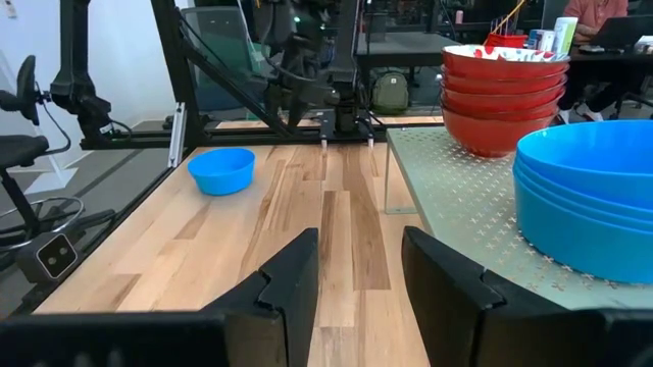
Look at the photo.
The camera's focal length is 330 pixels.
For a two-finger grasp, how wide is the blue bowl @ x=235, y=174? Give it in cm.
10.0
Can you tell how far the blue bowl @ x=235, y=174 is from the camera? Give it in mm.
567
